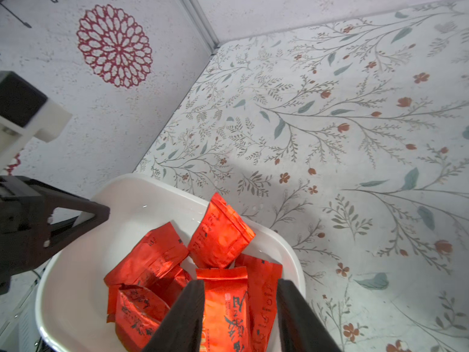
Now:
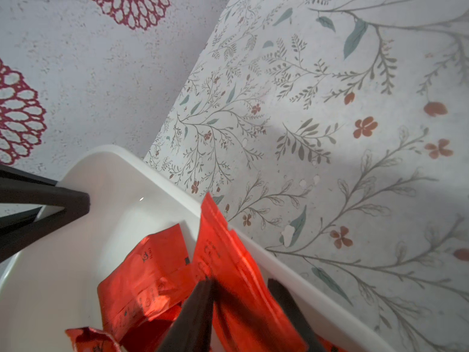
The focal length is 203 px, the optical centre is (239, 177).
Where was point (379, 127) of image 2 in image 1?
[290, 178]
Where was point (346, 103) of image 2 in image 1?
[275, 164]
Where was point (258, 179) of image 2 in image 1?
hidden
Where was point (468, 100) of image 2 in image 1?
[323, 169]
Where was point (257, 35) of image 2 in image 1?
[222, 111]
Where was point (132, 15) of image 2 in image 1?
[118, 76]
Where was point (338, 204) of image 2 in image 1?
[272, 218]
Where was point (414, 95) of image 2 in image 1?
[304, 163]
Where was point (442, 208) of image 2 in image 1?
[314, 216]
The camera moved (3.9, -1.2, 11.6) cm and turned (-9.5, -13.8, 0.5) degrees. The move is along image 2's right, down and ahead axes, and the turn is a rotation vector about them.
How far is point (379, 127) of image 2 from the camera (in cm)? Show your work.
Same point in image 1: (290, 178)
Lens distortion: small
With the camera's turn undone = (290, 178) rotated by (9.5, 13.8, -0.5) degrees = (348, 142)
Disparity in x = 348 - 379 = -31 px
Pixels from centre = 348 - 239 = 109 px
Depth = (focal length * move right - pixels from centre * move ahead) / disparity = (203 * 3.9 - 109 * 11.6) / (-31) = (791.7 - 1264.4) / (-31) = -472.7 / (-31) = 15.2 cm
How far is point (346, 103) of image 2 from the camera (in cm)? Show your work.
Same point in image 1: (275, 164)
Lens distortion: small, but non-square pixels can throw off triangulation
Depth by eye ~ 17.3 cm
